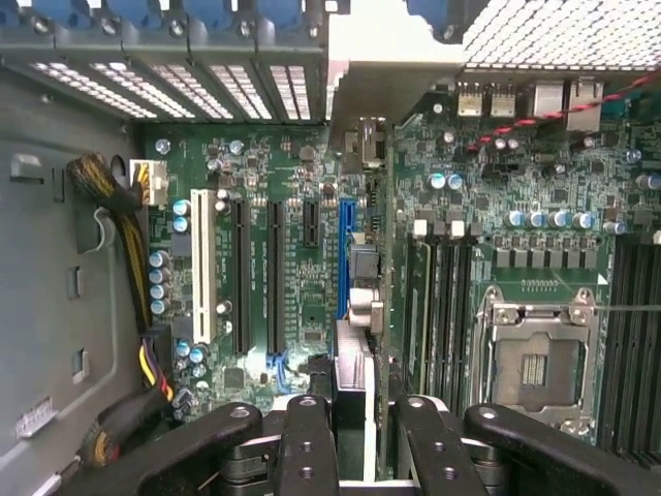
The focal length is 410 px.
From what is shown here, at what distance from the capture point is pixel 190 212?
0.230 metres

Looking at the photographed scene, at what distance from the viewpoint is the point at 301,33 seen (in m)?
0.121

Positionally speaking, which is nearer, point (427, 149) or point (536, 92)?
point (536, 92)

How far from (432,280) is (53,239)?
18.9cm

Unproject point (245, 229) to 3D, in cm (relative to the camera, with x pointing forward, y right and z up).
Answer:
(23.3, -4.8, 1.3)

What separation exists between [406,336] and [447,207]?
0.080 metres

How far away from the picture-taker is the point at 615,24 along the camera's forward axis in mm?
146

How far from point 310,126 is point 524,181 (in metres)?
0.127

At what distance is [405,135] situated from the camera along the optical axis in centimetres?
23.1

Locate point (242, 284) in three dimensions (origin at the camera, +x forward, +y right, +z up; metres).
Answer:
(0.236, -0.050, -0.018)

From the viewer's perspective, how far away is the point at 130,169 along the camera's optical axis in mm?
207

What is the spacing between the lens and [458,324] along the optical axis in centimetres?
24.0

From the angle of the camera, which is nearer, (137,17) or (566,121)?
(137,17)

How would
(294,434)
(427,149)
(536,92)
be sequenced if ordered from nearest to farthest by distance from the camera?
(294,434) → (536,92) → (427,149)

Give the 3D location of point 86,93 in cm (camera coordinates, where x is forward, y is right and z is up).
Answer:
(16.5, -10.0, 6.6)

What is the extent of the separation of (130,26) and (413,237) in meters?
0.160

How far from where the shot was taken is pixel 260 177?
0.762ft

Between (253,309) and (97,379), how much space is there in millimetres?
86

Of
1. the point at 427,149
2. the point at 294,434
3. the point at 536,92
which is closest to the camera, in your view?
the point at 294,434

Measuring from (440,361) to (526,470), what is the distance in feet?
0.490

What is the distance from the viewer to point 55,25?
119mm

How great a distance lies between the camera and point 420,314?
0.240 m

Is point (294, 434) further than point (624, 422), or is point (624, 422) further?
point (624, 422)
